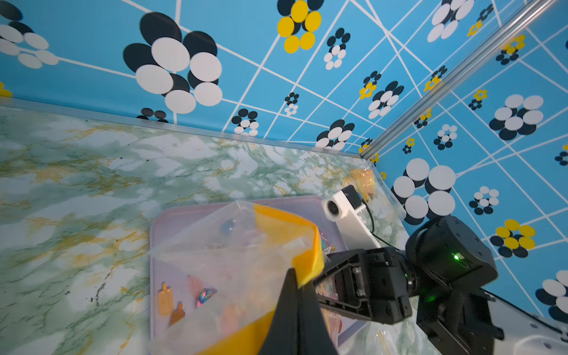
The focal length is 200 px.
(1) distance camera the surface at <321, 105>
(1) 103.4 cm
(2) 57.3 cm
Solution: 2
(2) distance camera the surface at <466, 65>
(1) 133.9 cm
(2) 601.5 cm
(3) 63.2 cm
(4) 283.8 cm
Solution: 3
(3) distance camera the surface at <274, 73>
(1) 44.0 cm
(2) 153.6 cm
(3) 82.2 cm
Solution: 1
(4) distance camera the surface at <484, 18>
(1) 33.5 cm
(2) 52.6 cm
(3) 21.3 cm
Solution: 2
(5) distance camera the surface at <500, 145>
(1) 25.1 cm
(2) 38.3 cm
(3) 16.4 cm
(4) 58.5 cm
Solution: 4
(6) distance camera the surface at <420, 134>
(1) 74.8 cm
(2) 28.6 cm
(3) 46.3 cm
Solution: 1
